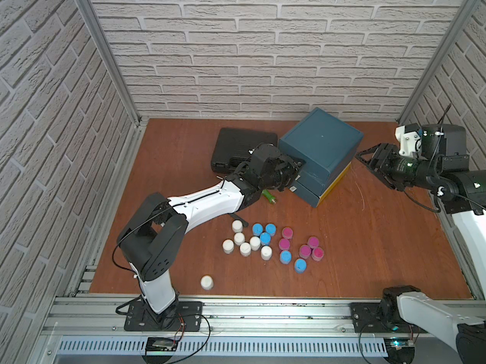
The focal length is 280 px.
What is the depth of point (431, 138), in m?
0.504
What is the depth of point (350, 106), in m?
1.224
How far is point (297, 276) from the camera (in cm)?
82.1
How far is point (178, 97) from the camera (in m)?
1.182
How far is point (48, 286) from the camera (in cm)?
75.4
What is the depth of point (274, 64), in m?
1.059
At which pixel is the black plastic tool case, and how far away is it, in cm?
(226, 142), 108.8 cm
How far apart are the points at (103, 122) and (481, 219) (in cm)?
108.5
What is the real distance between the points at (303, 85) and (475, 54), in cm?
55.6
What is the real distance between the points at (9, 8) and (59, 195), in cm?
47.2
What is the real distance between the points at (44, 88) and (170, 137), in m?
0.504
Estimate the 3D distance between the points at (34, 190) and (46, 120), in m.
0.180
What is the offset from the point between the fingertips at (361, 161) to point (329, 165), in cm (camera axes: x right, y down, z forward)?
-5.2, 1.6, 11.1
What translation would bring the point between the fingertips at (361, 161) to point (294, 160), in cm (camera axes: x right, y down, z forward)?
-14.7, 0.4, 13.2
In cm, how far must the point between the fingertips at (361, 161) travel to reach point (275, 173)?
21.7
